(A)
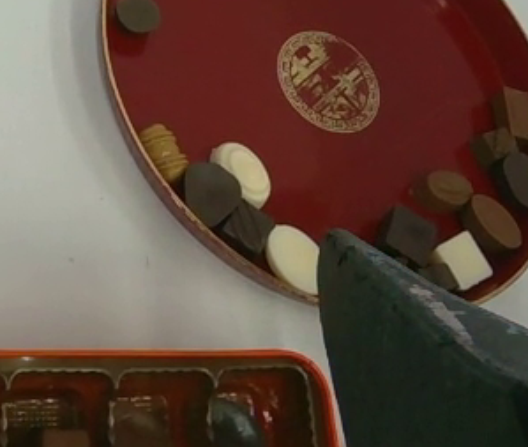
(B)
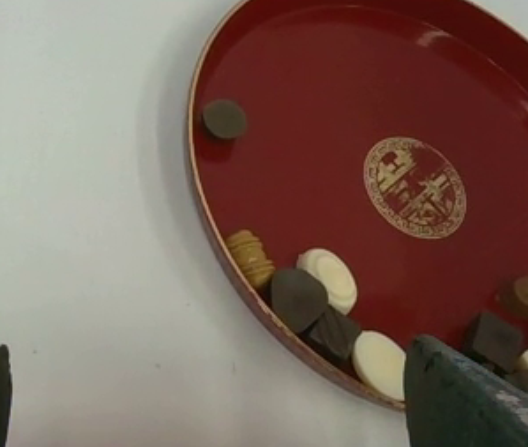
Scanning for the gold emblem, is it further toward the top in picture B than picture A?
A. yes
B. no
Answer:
B
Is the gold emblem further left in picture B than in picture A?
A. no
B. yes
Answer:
A
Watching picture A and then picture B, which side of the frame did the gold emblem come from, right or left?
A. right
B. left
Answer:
B
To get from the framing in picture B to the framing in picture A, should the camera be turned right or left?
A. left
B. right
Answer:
B
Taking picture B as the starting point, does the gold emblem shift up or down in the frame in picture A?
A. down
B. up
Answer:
B
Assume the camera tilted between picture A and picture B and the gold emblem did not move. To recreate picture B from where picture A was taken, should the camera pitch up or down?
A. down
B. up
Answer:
B
